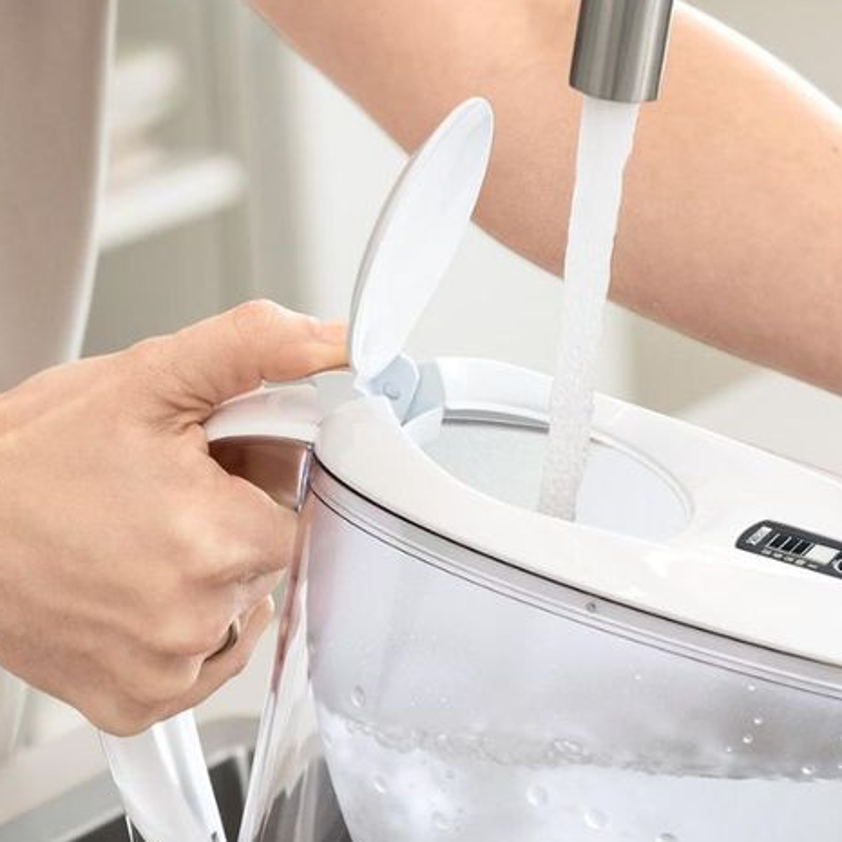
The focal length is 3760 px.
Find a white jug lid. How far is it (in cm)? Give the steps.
Position in the image: (417, 238)
Edges: (359, 386), (480, 96)
Apparent size = sqrt((480 - 359)^2 + (386 - 96)^2) = 314 px
Real size ≈ 7.8 cm
Distance from the camera = focal length * real size / apparent size = 3760 * 7.8 / 314 = 93.4 cm
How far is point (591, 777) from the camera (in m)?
0.912
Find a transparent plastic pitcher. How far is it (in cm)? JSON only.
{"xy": [591, 794], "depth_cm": 91.2}
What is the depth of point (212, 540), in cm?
98.7
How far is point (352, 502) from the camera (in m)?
0.944
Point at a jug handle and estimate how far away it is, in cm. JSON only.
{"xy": [176, 745], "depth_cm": 106.6}
